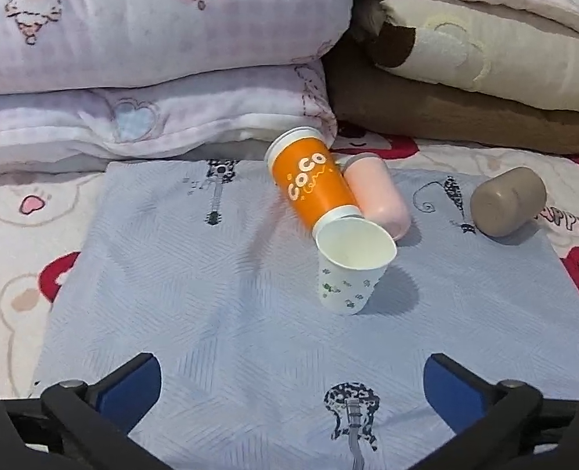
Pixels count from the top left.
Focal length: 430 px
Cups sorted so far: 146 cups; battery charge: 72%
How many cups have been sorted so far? 146 cups have been sorted so far.
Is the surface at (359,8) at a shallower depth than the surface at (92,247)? nope
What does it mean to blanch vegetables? Boil briefly, then chill in ice water
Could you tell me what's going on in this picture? A few cups in different colours, one of them upright and the others tipped over, are on a pale blue-grey cloth. Folded or stacked soft bedding sits behind them, and two gripper fingers with blue pads reach in from the bottom corners.
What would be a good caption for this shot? A robot gripper faces a small group of colourful cups on a soft cloth.
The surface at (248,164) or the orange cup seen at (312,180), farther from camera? the surface at (248,164)
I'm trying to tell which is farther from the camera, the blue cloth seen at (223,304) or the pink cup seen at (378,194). the pink cup
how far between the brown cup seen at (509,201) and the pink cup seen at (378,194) about 17.0cm
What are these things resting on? A pale blue-grey printed cloth
